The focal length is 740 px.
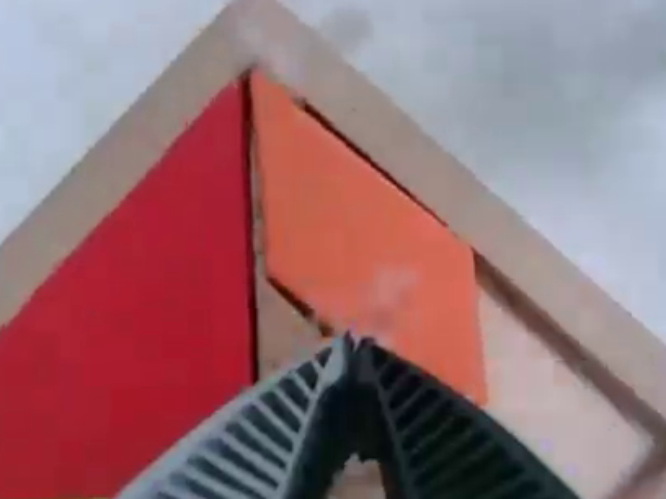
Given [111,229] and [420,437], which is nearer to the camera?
[420,437]

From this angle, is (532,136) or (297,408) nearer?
(297,408)

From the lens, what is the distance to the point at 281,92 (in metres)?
0.13

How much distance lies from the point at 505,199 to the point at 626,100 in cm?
2.9

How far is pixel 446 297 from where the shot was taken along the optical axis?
0.12 metres

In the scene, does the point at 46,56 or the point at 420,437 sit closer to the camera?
the point at 420,437

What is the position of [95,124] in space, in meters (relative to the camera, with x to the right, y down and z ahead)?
(-0.042, -0.022, 0.135)

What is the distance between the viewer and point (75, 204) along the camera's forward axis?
0.13 m

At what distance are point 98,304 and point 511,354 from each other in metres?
0.07

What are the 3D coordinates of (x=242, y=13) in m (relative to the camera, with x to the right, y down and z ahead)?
(-0.016, -0.041, 0.129)

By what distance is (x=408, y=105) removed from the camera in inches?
5.20

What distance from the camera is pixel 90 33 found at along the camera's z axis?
136mm

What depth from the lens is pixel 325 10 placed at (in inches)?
5.26

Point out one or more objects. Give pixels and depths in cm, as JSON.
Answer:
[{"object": "wooden tray", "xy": [528, 273], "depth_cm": 12.3}]

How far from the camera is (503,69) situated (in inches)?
5.16

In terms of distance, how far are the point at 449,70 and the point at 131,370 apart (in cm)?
7.5

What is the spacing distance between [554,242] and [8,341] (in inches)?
3.70

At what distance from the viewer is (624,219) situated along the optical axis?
5.07 inches
